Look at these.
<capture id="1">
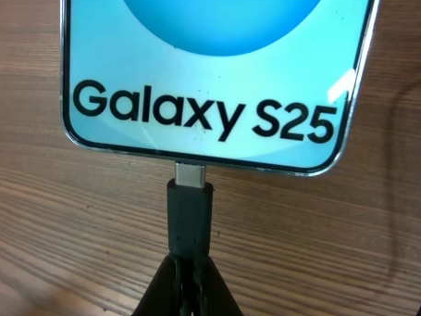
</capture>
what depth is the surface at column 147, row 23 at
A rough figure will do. 67mm.
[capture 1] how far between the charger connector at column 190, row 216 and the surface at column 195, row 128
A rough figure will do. 27mm.
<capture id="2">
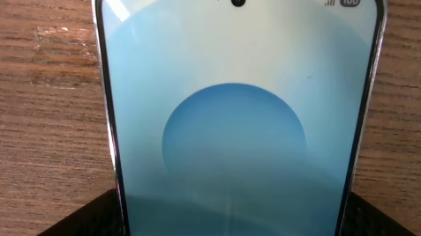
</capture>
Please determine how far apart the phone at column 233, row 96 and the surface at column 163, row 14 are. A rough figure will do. 27mm.
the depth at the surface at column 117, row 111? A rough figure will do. 78mm.
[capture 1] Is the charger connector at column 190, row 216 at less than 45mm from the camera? No.
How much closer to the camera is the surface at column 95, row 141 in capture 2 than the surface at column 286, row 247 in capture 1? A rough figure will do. 172mm.
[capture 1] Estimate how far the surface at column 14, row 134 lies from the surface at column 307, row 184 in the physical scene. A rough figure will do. 337mm.
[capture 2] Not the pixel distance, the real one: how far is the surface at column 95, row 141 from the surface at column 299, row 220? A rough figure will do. 70mm.
